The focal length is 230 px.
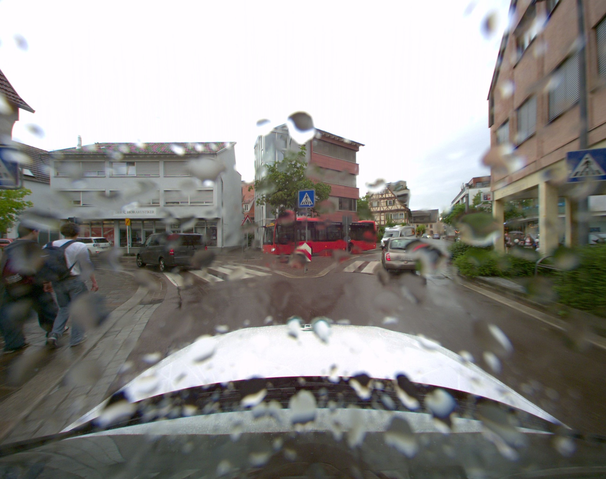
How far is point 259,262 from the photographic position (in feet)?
43.9

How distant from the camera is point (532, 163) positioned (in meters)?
8.12

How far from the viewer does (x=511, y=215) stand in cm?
2116

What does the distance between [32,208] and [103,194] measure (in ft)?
76.2

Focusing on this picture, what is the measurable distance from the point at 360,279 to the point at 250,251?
17853 mm

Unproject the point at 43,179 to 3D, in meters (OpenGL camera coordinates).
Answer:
(-4.32, 0.96, -3.72)

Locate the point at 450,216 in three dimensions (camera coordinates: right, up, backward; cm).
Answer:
(2399, 352, -3792)

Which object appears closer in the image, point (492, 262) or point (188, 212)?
point (492, 262)

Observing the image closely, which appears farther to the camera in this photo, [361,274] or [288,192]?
[288,192]

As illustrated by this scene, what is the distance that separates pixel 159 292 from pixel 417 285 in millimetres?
7753

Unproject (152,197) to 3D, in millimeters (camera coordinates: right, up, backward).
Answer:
(-14506, 3778, -21275)

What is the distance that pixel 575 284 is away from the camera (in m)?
3.93

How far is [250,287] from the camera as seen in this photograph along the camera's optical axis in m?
7.08

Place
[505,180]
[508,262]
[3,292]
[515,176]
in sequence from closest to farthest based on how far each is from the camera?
[3,292]
[508,262]
[515,176]
[505,180]

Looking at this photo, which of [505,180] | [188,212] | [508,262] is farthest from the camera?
[188,212]

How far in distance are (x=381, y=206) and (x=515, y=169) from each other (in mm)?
40993

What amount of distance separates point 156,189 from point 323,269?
65.1ft

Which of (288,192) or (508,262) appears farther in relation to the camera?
(288,192)

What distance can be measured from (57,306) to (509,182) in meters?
14.4

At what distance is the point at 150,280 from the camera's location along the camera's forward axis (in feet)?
28.1

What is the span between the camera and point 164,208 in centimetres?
2114

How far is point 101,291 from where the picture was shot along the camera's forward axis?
3.44 meters

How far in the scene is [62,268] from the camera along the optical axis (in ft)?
10.3
